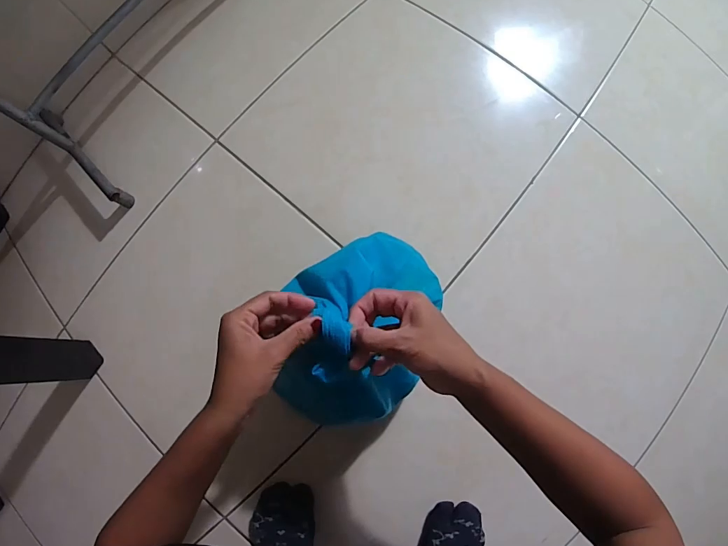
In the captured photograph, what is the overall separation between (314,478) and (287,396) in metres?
0.131

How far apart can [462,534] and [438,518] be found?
4.1cm

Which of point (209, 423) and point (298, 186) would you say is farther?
point (298, 186)

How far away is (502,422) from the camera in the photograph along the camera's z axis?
12.52 inches

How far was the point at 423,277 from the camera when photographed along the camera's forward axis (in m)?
0.472

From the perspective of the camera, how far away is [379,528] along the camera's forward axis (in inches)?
19.99

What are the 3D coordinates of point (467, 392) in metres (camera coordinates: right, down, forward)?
(0.084, 0.094, 0.328)

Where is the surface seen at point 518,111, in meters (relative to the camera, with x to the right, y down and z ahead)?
(0.236, -0.237, 0.585)

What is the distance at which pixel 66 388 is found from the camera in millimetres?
558

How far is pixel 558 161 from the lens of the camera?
57.4 cm

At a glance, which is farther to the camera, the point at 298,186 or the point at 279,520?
the point at 298,186

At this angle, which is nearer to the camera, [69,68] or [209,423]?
[209,423]

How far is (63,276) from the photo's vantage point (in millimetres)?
726

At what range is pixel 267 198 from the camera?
0.592 meters

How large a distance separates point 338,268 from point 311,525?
0.352 m

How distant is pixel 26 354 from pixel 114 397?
1.371 ft

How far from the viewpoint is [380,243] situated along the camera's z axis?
46.8 centimetres

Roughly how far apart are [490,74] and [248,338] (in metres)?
0.528

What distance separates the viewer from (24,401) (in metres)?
0.651

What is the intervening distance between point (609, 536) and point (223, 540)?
500mm

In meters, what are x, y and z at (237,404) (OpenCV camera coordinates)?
(-0.098, 0.104, 0.316)
